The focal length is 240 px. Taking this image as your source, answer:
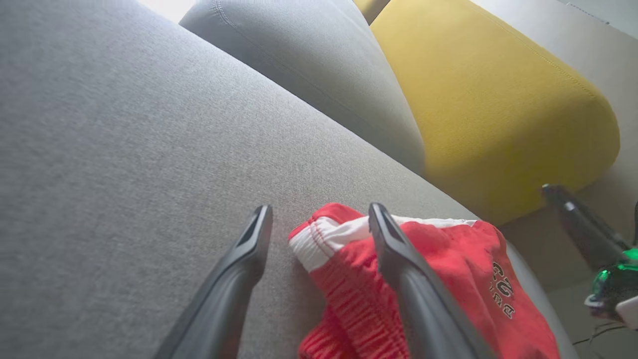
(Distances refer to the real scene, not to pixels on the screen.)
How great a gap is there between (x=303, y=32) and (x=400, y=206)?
359mm

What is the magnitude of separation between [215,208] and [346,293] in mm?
73

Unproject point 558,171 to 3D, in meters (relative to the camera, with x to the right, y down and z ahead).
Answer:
(0.548, -0.045, 0.536)

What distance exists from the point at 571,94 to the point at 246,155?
0.655 metres

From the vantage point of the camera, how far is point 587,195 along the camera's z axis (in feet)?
1.946

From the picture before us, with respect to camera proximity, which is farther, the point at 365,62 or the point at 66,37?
the point at 365,62

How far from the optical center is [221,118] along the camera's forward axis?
0.156m

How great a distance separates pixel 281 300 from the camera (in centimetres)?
11.3

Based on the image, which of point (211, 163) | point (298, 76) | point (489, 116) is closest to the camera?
point (211, 163)

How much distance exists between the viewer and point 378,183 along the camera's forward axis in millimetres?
242

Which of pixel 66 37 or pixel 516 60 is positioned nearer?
pixel 66 37

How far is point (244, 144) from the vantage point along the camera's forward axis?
15.5 centimetres

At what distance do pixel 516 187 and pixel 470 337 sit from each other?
68.3cm

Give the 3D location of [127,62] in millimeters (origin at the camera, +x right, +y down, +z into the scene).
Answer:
(-110, -74, 135)

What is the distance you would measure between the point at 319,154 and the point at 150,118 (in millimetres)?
118

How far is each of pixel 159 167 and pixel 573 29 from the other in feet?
4.130

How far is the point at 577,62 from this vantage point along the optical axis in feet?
2.361

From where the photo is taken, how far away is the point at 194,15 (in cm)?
34.9

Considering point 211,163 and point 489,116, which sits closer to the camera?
point 211,163

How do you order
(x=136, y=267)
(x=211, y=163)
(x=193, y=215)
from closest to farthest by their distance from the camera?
1. (x=136, y=267)
2. (x=193, y=215)
3. (x=211, y=163)

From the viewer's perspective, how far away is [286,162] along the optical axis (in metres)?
0.170

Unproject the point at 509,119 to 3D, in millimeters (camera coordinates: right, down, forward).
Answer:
(415, -155, 520)

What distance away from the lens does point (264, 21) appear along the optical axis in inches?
14.62
